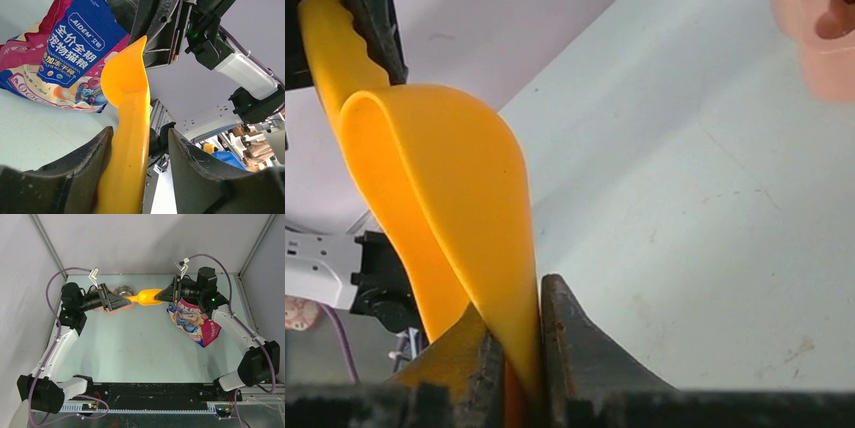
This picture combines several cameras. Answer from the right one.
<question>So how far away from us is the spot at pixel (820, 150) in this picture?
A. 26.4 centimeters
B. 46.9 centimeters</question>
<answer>B</answer>
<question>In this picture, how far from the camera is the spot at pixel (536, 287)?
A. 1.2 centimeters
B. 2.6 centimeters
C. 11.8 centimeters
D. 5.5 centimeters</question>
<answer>C</answer>
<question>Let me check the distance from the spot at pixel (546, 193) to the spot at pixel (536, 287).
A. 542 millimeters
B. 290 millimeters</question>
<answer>A</answer>
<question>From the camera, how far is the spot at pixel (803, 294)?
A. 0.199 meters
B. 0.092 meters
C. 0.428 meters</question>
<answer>C</answer>
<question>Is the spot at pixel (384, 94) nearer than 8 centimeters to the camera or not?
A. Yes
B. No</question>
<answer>B</answer>
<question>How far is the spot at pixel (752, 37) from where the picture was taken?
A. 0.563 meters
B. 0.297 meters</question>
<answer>A</answer>
